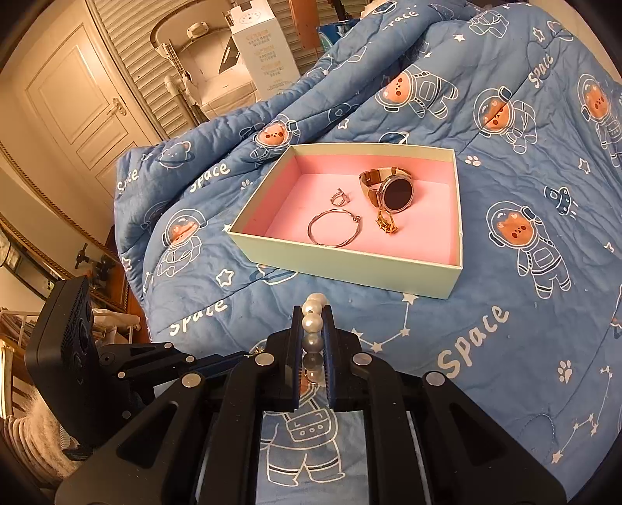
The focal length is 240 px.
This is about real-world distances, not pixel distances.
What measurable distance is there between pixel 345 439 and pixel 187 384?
0.421 ft

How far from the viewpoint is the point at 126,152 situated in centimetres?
30.8

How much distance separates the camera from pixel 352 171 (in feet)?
0.93

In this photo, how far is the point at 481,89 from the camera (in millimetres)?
194

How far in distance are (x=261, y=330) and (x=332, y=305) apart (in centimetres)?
6.7

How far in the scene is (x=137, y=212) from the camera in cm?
30.8

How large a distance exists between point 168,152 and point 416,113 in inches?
14.44

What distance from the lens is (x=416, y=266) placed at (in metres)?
0.15

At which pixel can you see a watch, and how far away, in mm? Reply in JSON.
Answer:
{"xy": [389, 190], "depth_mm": 216}

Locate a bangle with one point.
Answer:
(334, 233)

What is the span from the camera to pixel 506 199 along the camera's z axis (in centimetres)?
19.8

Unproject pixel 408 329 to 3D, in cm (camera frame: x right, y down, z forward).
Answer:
(7.5, 6.0, 16.5)

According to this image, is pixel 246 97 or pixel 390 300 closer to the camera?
pixel 390 300

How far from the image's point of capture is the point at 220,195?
319 millimetres

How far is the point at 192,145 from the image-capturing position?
1.008 feet

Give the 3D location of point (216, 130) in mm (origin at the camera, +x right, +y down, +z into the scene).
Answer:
(-144, -185, 315)

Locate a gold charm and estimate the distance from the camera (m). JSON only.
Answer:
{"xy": [386, 223], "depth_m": 0.225}

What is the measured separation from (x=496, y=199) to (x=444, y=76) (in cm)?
16.5

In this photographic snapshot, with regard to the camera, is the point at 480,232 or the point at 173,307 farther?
the point at 173,307

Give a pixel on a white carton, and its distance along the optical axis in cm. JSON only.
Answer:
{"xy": [264, 54], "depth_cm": 42.0}

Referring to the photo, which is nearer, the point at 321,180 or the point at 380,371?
the point at 380,371

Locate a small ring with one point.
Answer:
(340,199)
